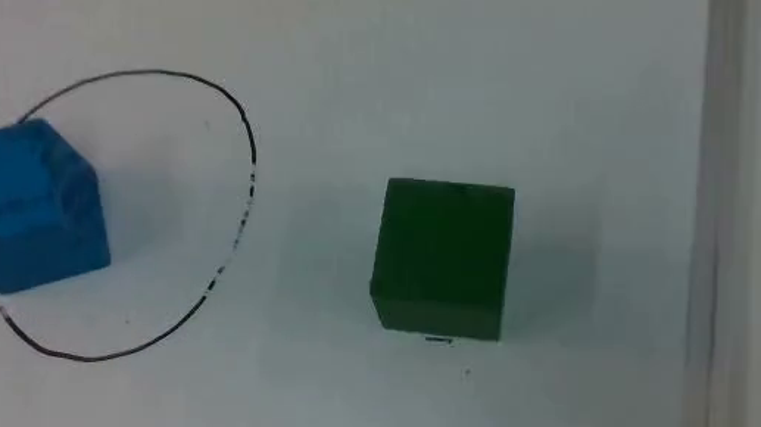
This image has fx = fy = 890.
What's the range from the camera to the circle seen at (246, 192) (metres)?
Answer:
0.400
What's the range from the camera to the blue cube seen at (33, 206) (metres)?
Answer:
0.348
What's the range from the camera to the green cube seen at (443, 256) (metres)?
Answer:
0.328
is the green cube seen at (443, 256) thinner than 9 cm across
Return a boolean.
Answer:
True
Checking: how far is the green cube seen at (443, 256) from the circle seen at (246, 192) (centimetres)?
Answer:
11.8
